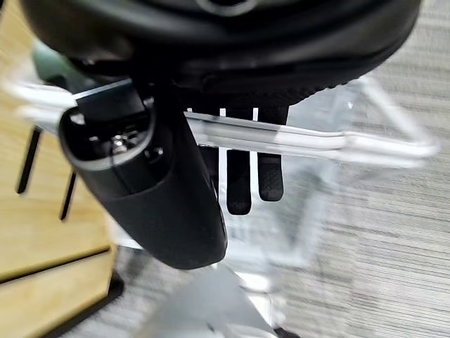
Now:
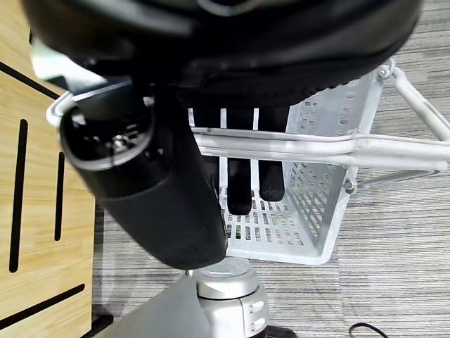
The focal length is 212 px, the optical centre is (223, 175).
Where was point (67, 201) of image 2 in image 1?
hidden
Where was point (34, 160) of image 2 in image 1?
hidden
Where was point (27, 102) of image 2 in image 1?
hidden
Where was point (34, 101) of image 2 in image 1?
hidden
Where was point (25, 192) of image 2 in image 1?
hidden
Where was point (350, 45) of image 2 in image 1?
on the gripper
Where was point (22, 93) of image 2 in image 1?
hidden
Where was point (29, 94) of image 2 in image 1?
hidden
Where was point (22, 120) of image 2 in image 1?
hidden
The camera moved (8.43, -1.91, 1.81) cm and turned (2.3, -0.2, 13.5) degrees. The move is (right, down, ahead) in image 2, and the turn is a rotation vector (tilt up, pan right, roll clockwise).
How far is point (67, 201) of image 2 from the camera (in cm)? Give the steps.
Match in image 1: hidden, so can't triangulate
Depth ≈ 48.8 cm
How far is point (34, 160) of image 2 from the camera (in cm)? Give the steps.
Match in image 1: hidden, so can't triangulate
Depth ≈ 42.1 cm
